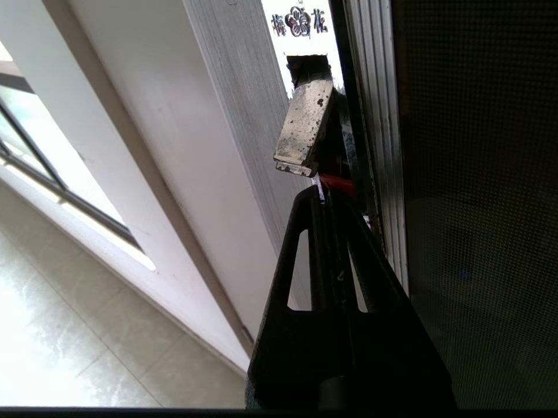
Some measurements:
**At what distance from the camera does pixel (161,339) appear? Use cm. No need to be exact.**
177 centimetres

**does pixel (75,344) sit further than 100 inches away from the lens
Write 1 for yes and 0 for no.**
0

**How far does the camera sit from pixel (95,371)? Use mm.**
1776 millimetres

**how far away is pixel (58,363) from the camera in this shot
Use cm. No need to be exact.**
189 centimetres

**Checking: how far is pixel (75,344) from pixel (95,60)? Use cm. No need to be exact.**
168 centimetres

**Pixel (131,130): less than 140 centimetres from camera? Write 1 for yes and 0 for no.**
1

